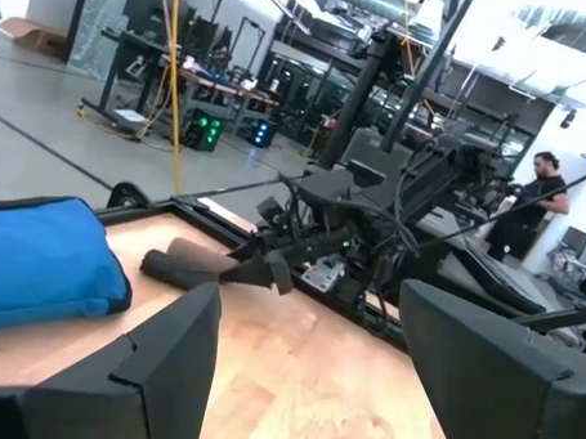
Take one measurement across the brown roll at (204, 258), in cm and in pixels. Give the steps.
Real size ≈ 9.8 cm
Endpoints: (170, 245), (229, 269)
Apparent size = sqrt((229 - 170)^2 + (269 - 245)^2) = 64 px
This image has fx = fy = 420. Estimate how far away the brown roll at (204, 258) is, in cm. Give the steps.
Depth = focal length * real size / apparent size = 420 * 9.8 / 64 = 64.3 cm
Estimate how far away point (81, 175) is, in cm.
301.6
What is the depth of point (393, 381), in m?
0.603
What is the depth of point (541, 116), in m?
4.878
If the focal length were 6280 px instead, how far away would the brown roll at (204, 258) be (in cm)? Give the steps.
Depth = focal length * real size / apparent size = 6280 * 9.8 / 64 = 961.6 cm
